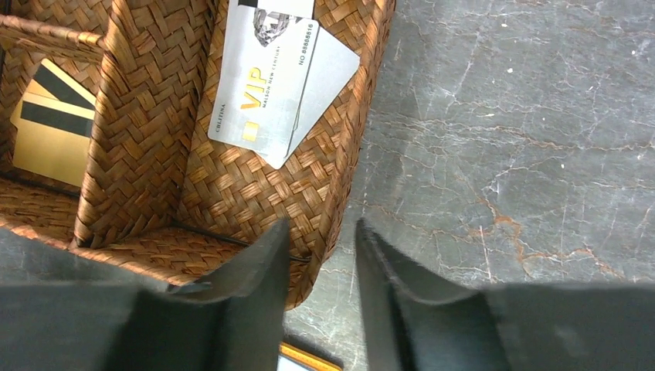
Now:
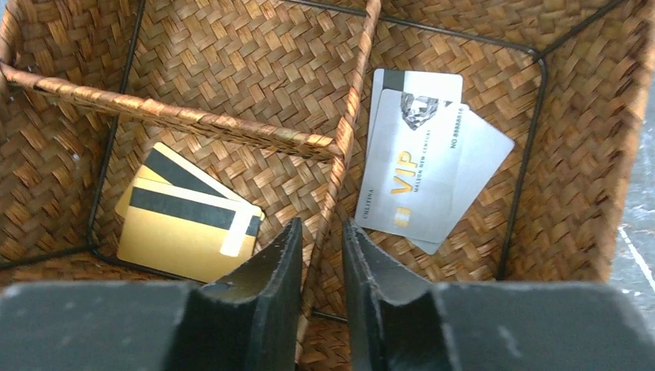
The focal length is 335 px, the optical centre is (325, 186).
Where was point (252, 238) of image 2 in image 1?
hidden
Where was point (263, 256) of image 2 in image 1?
on the gripper
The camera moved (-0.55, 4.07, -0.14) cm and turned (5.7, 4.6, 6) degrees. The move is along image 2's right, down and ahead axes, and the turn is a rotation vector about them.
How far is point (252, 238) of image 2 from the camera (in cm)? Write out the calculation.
Match in image 1: hidden, so can't triangulate
Depth: about 20.9 cm
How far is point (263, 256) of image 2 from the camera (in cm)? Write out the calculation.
Match in image 1: it moves with the camera, so can't triangulate
Depth: about 9.9 cm
